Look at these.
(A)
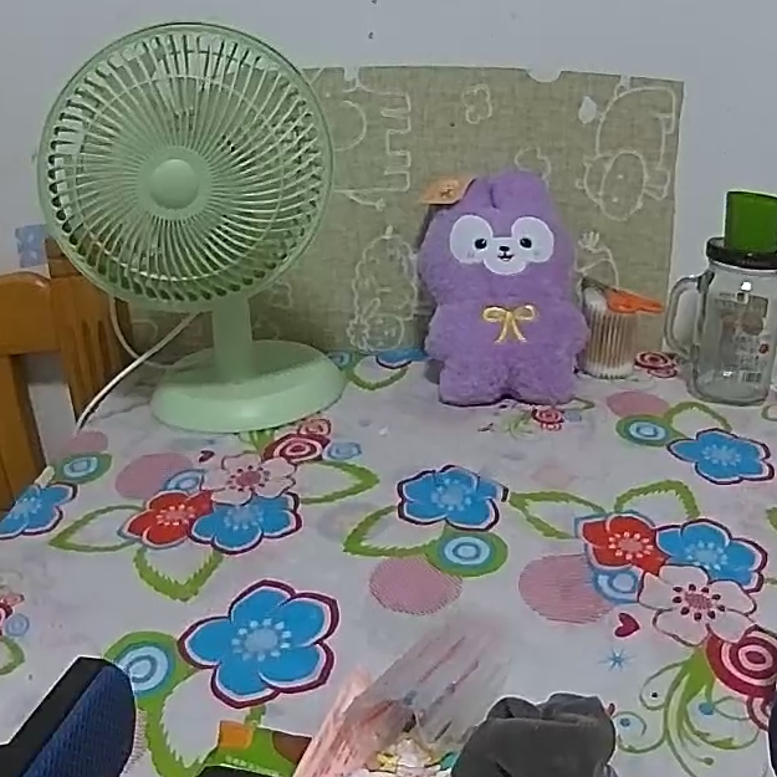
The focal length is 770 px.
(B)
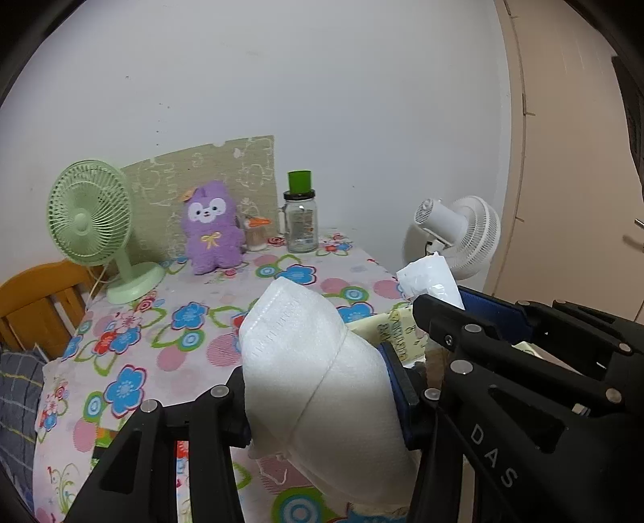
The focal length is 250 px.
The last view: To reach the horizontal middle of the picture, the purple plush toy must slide right.
